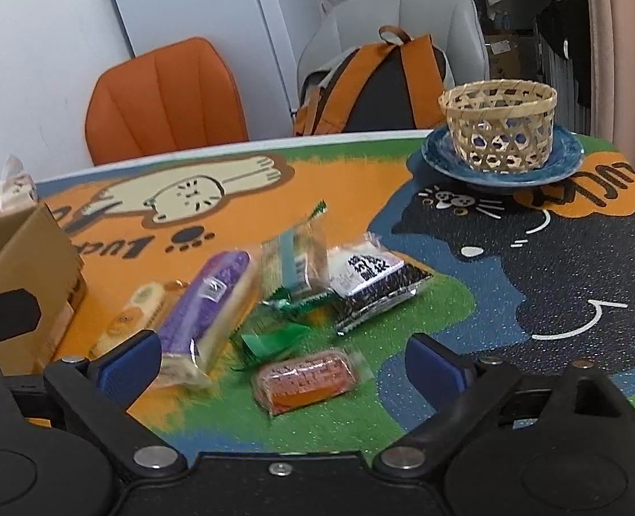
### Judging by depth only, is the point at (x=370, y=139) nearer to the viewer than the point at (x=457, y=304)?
No

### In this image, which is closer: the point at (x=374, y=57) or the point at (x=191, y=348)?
point at (x=191, y=348)

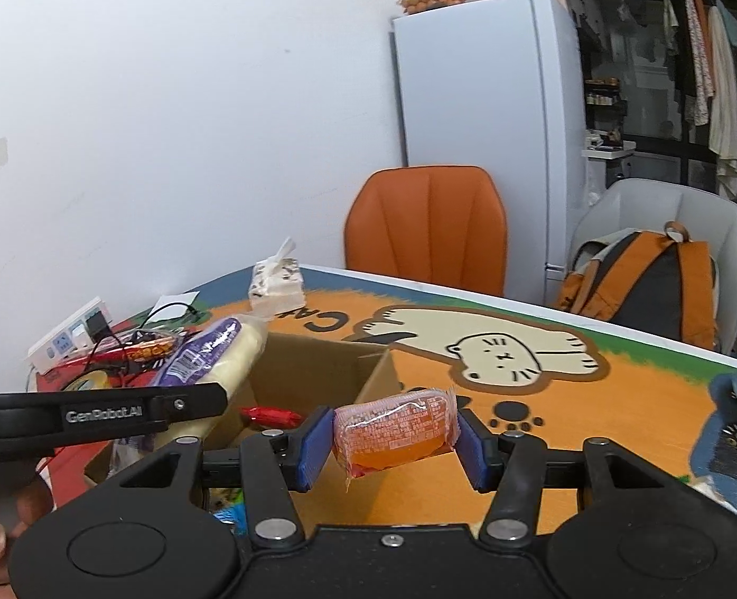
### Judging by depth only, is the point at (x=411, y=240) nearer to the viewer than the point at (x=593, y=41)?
Yes

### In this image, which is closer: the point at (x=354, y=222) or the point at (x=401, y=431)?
point at (x=401, y=431)

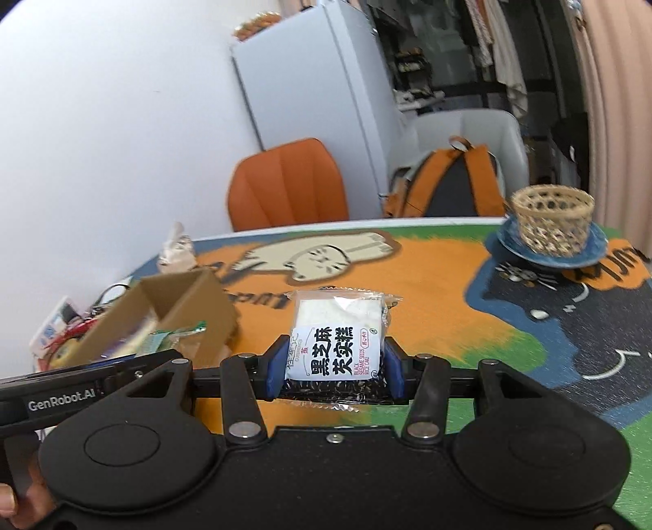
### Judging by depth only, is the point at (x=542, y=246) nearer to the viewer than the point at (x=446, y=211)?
Yes

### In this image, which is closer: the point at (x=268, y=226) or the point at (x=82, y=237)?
point at (x=82, y=237)

